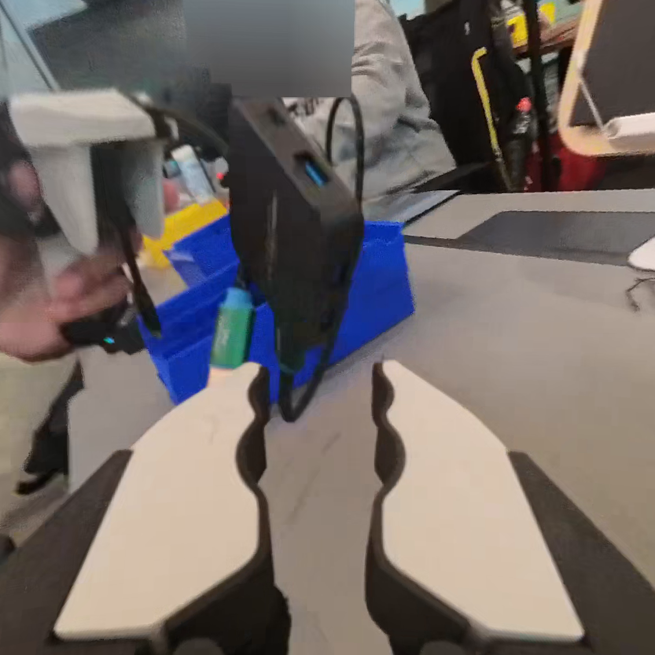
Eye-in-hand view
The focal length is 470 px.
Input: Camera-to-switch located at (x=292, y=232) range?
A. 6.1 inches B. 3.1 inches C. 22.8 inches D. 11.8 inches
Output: A. 6.1 inches
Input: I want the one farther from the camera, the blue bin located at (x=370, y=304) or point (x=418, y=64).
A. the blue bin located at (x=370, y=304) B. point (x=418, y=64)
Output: B. point (x=418, y=64)
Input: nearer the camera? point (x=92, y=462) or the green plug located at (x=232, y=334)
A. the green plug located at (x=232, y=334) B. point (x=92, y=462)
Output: A. the green plug located at (x=232, y=334)
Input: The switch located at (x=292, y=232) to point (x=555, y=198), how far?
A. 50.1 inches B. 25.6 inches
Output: B. 25.6 inches
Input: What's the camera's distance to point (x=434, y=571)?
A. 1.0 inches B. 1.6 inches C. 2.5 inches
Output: C. 2.5 inches
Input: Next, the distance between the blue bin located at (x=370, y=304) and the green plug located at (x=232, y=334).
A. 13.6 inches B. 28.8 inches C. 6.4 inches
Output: A. 13.6 inches
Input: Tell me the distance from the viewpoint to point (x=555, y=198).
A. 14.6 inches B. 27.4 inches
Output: B. 27.4 inches
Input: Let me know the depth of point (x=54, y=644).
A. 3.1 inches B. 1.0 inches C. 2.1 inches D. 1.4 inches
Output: C. 2.1 inches
